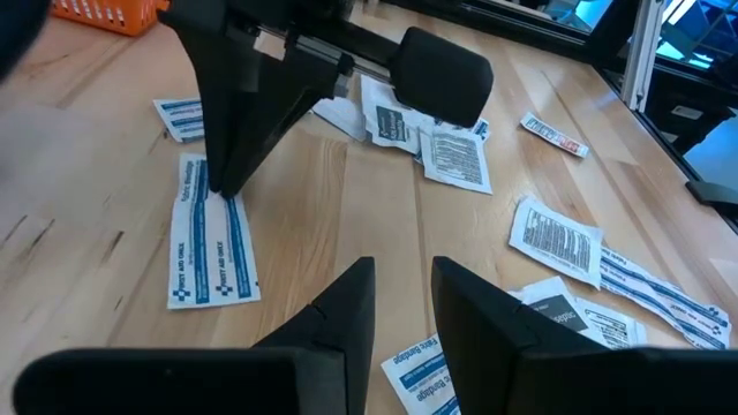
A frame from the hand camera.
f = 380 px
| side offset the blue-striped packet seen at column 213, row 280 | Left by 7.6 cm. |
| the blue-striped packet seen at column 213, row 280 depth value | 15.5 cm. |
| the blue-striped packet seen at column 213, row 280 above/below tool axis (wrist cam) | Down by 2.5 cm. |
